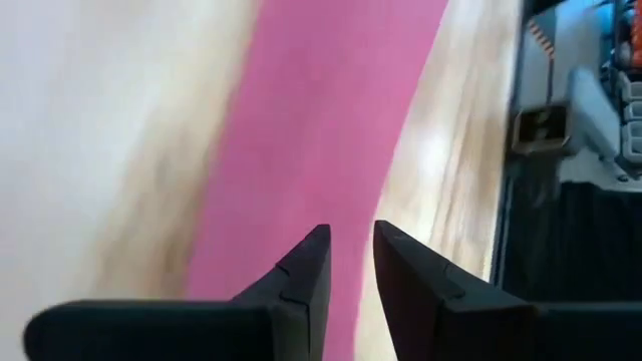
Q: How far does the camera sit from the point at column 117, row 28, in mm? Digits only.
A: 135
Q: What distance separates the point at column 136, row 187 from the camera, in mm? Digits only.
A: 134
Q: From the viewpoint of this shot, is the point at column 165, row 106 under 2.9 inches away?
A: no
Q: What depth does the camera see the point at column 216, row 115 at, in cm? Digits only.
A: 15.5
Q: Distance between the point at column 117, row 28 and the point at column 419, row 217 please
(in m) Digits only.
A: 0.201
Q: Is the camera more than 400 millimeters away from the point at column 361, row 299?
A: no
